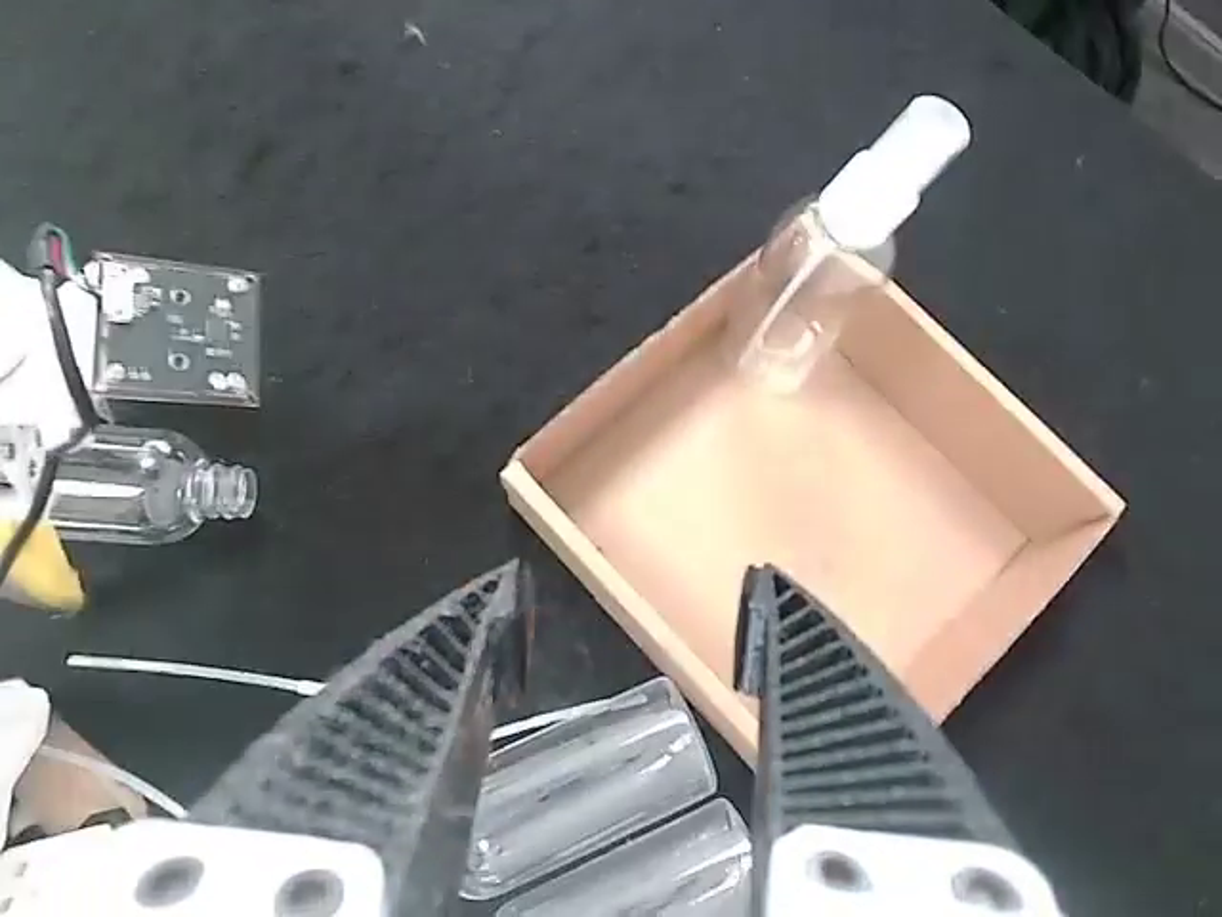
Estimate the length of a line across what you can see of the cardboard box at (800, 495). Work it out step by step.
Physical size ~ 15.6 cm
Opposite edges: (645, 340), (980, 675)
Size in pixels = sqrt((980 - 645)**2 + (675 - 340)**2) = 474 px
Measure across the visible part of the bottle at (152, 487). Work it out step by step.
Physical size ~ 4.1 cm
Opposite edges: (149, 543), (157, 431)
Size in pixels = sqrt((157 - 149)**2 + (543 - 431)**2) = 112 px
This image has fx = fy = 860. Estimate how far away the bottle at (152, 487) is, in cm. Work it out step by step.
Depth = focal length * physical size / size in pixels = 860 * 4.1 / 112 = 31.5 cm
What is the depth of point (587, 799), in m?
0.306
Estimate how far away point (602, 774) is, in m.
0.308
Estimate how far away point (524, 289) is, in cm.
35.3
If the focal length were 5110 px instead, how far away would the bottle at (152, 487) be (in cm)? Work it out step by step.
Depth = focal length * physical size / size in pixels = 5110 * 4.1 / 112 = 187.1 cm
